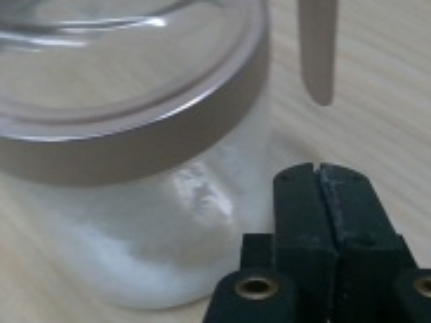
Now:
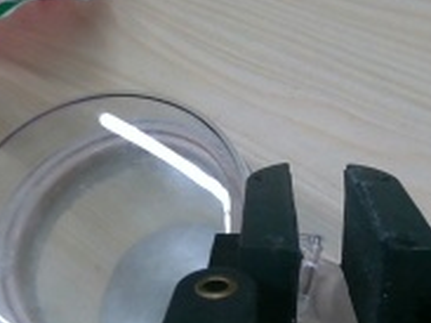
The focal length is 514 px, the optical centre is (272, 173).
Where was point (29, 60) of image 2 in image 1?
out of view
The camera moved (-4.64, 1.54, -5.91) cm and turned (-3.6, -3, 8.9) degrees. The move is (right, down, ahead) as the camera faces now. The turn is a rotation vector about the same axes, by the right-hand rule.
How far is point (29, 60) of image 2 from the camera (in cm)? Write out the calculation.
Match in image 1: out of view, so can't triangulate
Depth ≈ 32.0 cm
